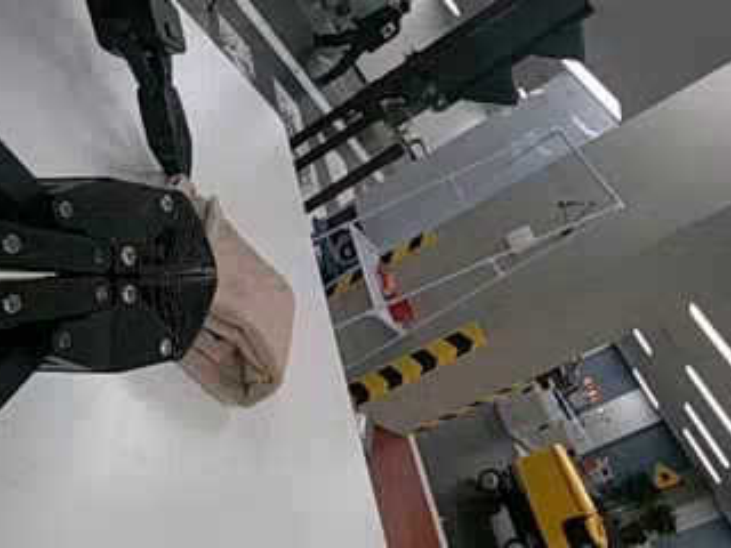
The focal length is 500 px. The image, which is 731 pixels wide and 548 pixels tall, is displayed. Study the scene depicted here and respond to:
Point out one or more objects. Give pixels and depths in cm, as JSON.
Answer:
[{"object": "towel", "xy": [263, 302], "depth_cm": 45.7}]

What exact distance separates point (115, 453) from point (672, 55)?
14.963 ft

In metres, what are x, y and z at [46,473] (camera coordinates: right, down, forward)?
(-0.181, 0.114, 0.287)

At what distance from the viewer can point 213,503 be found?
1.240 ft

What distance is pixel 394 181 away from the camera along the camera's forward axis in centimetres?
298.0

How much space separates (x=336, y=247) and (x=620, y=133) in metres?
1.62

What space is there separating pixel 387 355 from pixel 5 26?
2138 millimetres

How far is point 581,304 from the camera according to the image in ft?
7.49

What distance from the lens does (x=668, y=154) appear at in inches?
85.37

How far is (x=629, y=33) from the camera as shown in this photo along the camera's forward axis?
4.12m

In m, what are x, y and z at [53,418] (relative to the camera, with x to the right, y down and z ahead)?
(-0.190, 0.088, 0.307)

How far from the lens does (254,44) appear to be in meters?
4.54

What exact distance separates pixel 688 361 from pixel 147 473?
8.44m

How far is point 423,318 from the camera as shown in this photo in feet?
7.90

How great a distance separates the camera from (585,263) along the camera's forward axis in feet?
7.06

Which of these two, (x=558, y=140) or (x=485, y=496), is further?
(x=485, y=496)

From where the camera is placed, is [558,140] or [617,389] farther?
[617,389]

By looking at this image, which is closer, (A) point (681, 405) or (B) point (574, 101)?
(B) point (574, 101)
